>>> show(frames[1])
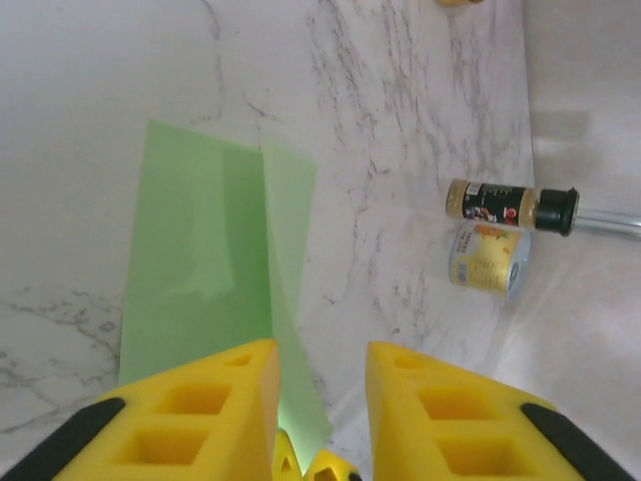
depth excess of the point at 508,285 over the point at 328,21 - 19.8 centimetres
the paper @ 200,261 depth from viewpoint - 16.8 centimetres
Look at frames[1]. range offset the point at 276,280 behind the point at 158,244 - 5.8 centimetres
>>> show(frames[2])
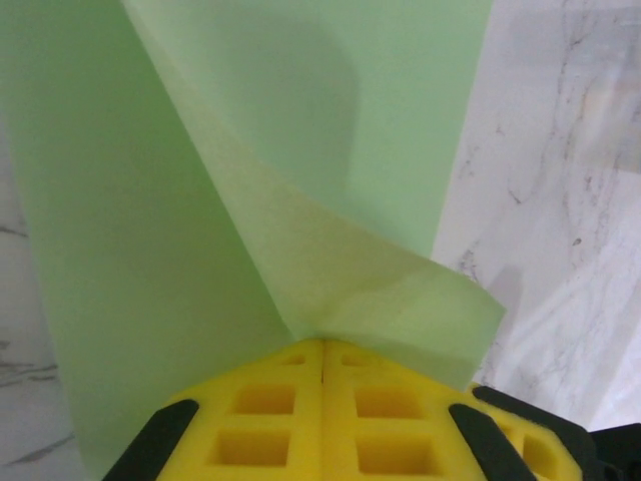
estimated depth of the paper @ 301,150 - 8.0 centimetres
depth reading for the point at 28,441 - 6.3 centimetres
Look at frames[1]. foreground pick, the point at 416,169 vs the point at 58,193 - The point at 58,193
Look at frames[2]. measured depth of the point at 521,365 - 25.2 centimetres
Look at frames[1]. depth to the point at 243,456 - 6.1 centimetres
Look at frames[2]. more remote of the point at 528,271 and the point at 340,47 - The point at 528,271
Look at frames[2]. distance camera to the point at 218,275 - 7.6 centimetres
